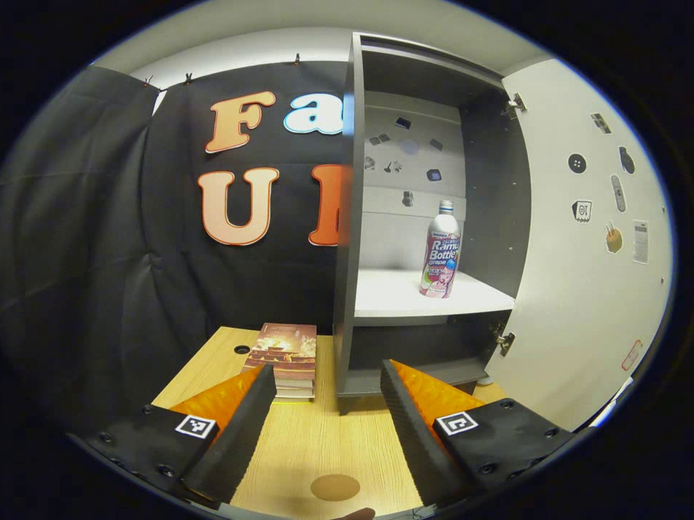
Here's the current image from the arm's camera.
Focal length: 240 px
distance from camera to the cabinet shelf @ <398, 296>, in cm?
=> ~41.3 centimetres.
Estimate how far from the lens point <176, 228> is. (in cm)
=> ~76.0 centimetres.
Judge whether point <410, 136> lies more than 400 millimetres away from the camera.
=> Yes.
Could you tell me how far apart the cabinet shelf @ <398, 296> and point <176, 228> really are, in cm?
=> ~89.6 centimetres.
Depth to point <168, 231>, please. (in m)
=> ~0.737 metres.
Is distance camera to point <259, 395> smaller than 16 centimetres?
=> Yes.
